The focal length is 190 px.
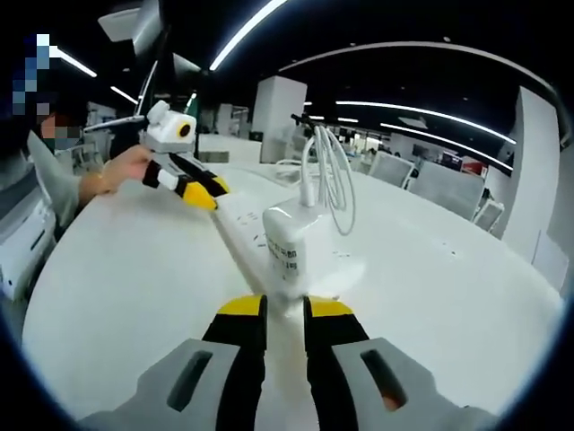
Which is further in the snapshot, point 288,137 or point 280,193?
point 288,137

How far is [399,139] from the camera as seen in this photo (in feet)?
13.161

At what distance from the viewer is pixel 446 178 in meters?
0.749

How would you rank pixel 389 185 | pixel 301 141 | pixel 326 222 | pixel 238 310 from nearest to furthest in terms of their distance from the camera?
pixel 238 310 < pixel 326 222 < pixel 389 185 < pixel 301 141

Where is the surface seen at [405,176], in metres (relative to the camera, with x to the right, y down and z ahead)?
(1.171, -0.380, 1.564)

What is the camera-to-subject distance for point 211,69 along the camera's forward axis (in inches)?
136.23

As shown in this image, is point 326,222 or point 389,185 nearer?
point 326,222

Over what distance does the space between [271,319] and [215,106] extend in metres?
5.957

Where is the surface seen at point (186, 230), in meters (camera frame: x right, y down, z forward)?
(-0.126, 0.019, 0.215)

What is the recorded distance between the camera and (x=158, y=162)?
0.723ft

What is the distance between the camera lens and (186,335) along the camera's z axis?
0.315 ft

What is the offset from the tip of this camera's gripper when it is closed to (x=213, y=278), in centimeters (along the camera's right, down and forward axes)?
(-7.6, 0.1, 2.5)

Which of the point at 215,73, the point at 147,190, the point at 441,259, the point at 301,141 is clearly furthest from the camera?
the point at 215,73

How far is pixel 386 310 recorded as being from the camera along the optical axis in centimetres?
14.0

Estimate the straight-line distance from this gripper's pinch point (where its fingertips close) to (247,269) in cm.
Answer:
6.5

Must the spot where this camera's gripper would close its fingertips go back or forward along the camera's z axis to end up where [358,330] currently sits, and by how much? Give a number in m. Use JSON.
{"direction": "back", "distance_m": 0.061}

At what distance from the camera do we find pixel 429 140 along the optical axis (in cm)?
348.7

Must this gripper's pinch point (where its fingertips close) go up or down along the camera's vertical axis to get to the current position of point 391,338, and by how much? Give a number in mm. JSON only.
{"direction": "down", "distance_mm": 43}

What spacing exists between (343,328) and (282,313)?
0.071 m

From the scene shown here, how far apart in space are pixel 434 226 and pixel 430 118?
4.878 metres

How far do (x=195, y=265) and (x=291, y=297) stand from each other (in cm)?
10.0

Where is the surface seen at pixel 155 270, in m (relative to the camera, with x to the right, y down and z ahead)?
(-0.122, 0.052, 0.141)

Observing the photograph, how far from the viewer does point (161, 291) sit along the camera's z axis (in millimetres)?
124

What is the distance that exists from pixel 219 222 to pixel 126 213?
0.528 feet

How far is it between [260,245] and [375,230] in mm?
215

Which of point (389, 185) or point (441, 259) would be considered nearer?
point (441, 259)

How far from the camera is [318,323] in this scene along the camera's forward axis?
76 mm
